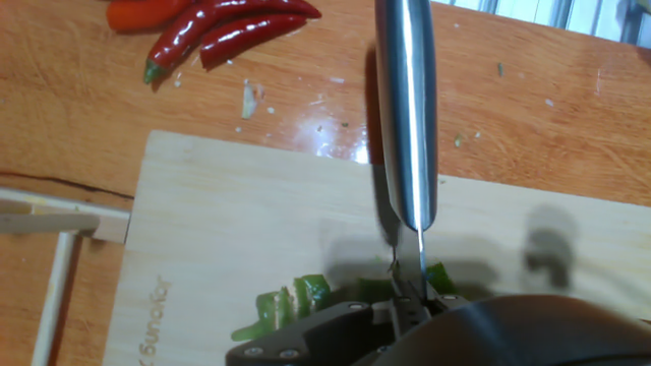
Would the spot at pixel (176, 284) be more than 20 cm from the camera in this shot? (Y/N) Y
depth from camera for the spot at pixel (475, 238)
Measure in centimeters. 26.8
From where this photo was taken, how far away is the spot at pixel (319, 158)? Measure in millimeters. 273
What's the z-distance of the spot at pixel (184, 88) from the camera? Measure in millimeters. 296
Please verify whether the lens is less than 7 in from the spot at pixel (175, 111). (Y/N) N
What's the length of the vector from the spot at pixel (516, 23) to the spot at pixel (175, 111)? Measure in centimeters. 22.3
